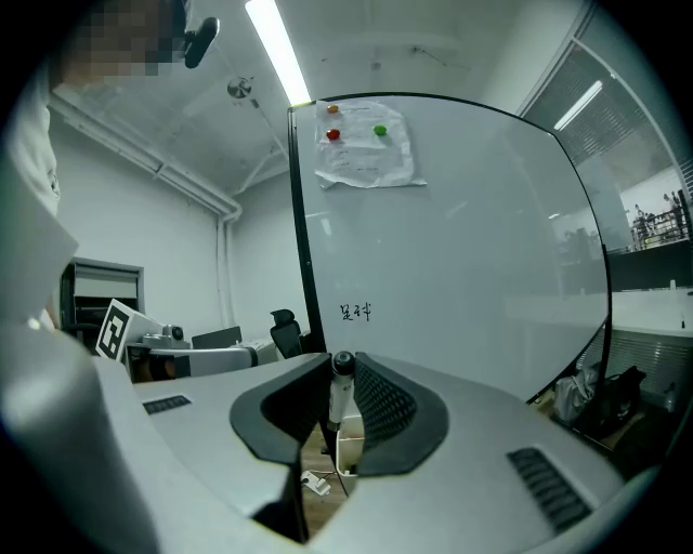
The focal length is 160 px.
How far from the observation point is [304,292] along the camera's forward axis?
0.874 ft

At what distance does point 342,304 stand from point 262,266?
237.3 cm

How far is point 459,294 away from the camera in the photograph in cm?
25.2

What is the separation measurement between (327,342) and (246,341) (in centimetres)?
250.0

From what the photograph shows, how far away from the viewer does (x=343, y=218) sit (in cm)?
27.4

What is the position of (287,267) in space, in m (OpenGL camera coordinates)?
(-0.844, 0.106, -2.249)

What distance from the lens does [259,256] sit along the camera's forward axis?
90.29 inches

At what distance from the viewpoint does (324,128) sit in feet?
0.977

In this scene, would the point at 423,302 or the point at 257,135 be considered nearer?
the point at 423,302

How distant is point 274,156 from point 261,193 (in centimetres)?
64.7

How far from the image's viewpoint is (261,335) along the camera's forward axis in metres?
2.167

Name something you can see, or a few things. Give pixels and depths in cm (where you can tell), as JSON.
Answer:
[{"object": "paper sheet", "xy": [363, 146], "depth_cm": 28.6}, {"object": "upright marker", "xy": [340, 391]}, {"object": "whiteboard", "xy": [465, 250], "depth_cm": 25.8}]

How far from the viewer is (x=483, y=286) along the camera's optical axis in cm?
25.0

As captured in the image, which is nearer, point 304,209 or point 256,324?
point 304,209

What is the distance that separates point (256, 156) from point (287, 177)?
0.631 m

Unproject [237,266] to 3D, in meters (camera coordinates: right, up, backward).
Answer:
(-1.722, 0.134, -2.302)

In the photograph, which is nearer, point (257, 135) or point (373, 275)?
point (373, 275)

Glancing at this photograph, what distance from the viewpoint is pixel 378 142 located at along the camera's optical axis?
286 millimetres
